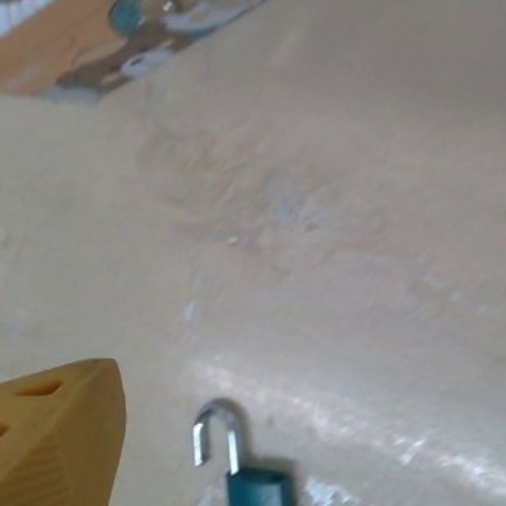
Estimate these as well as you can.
Distance and direction, both horizontal and vertical, from the gripper's aim to the padlock?
A. left by 0.02 meters and up by 0.13 meters
B. left by 0.02 meters and down by 0.13 meters
C. right by 0.02 meters and up by 0.13 meters
D. right by 0.02 meters and down by 0.13 meters
Answer: B.
Depth reading at the padlock?
A. 0.80 meters
B. 0.42 meters
C. 0.21 meters
Answer: C.
